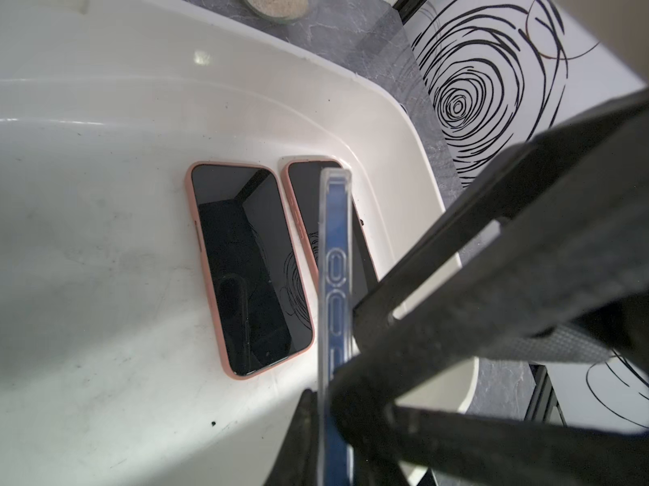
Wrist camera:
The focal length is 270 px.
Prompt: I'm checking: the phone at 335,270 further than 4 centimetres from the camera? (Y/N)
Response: Y

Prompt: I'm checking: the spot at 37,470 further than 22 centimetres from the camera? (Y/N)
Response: N

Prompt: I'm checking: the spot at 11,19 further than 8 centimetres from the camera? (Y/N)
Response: Y

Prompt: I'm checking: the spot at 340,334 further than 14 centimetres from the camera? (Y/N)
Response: N

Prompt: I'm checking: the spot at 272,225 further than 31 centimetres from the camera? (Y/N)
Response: N

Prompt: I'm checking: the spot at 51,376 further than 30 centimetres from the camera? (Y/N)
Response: N

